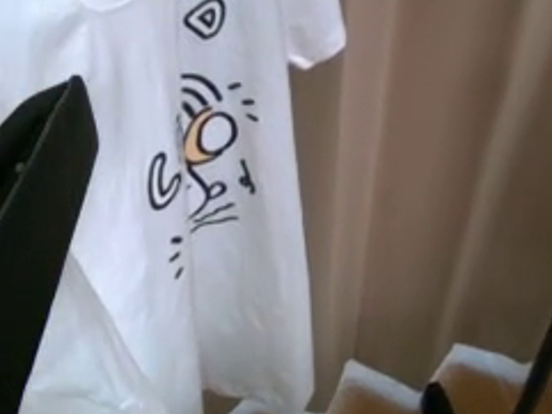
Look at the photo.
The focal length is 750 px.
(1) How far does the camera sit from the spot at pixel (353, 309)? Round it.
Solution: 116cm
(2) closer to camera: the spot at pixel (239, 293) or the spot at pixel (424, 298)?
Solution: the spot at pixel (239, 293)
(3) Which one is closer to the lens, the spot at pixel (470, 355) or the spot at pixel (440, 1), in this image?
Solution: the spot at pixel (440, 1)
(4) what is distance between the spot at pixel (440, 1) and the spot at pixel (239, 293)
Round it.
Solution: 37cm
(5) At what distance from the camera does the spot at pixel (211, 261) appear? Round it.
Solution: 74cm
